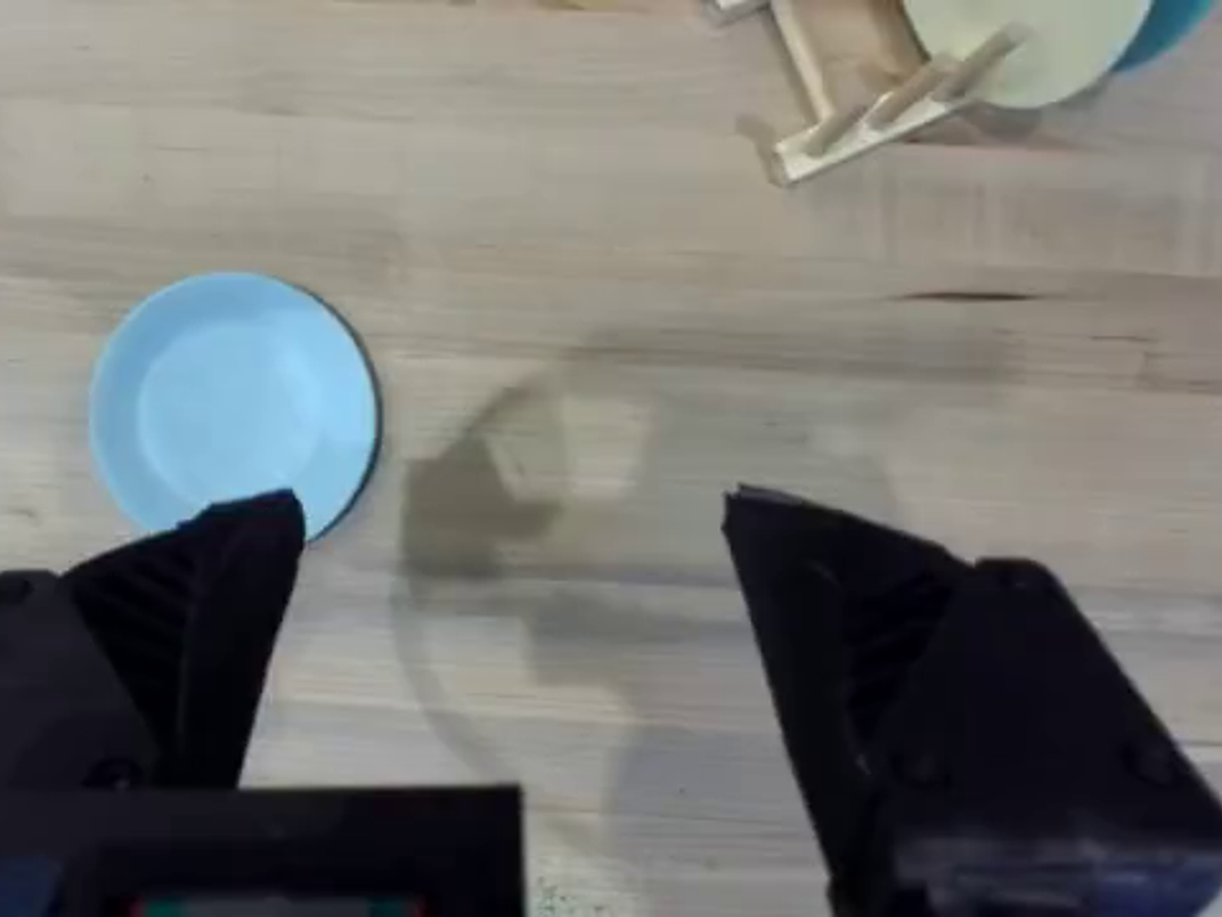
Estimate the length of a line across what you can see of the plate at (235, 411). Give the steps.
Physical span ≈ 11.6 cm
Opposite edges: (90, 397), (380, 410)
Span in the image = √((380 - 90)² + (410 - 397)²) = 290 px
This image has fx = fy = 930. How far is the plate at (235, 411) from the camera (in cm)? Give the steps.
Distance from the camera = focal length × physical span / span in the image = 930 × 11.6 / 290 = 37.2 cm
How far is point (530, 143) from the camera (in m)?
0.37
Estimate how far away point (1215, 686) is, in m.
0.37
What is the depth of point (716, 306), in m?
0.37
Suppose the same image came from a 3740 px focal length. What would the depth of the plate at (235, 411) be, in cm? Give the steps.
Distance from the camera = focal length × physical span / span in the image = 3740 × 11.6 / 290 = 149.6 cm
